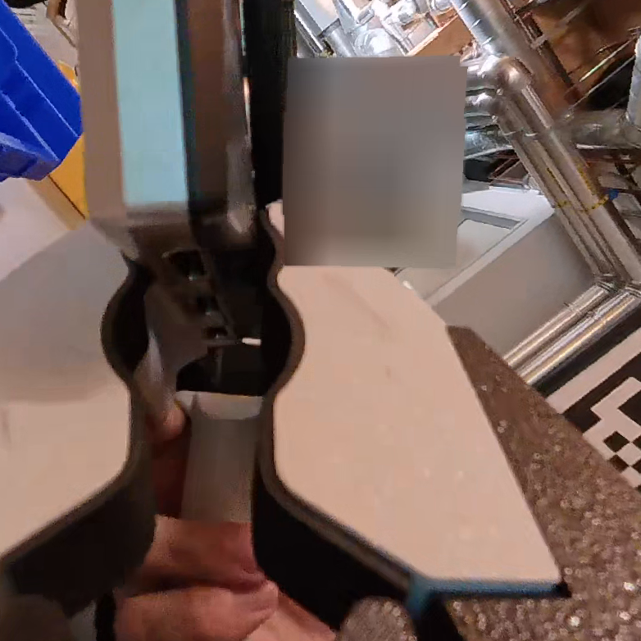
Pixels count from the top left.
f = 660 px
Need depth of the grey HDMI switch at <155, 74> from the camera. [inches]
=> 3.1 inches.
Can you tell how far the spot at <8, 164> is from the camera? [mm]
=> 441 millimetres.
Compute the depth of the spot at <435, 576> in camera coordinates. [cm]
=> 6.8 centimetres.
